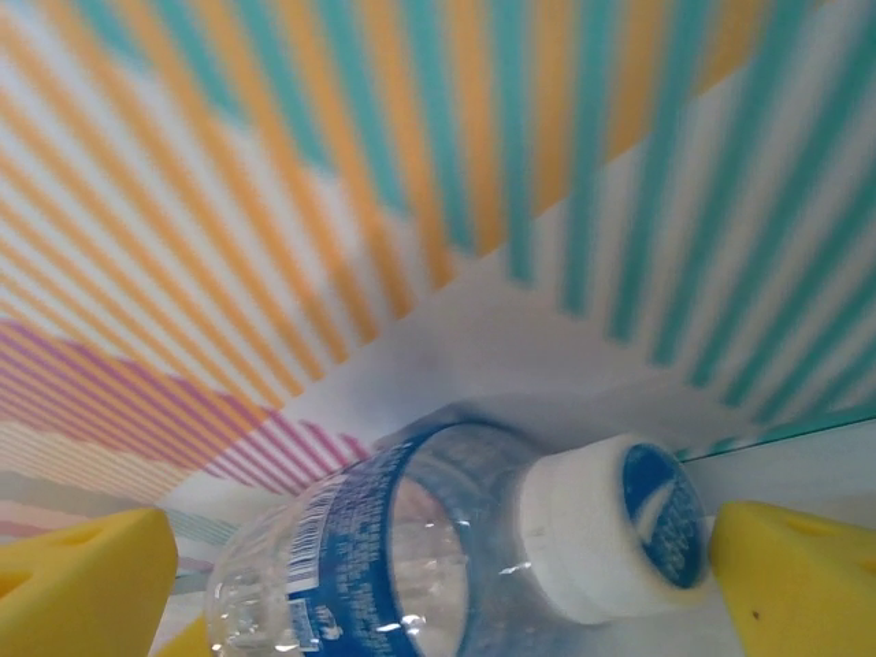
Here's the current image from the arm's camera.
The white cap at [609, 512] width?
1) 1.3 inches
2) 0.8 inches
1) 1.3 inches
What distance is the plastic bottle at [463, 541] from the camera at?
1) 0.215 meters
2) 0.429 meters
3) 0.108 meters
3) 0.108 meters
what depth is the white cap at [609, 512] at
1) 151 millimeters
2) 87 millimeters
2) 87 millimeters
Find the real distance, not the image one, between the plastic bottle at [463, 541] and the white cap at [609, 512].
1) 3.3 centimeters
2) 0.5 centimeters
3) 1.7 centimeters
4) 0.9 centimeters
1) 3.3 centimeters
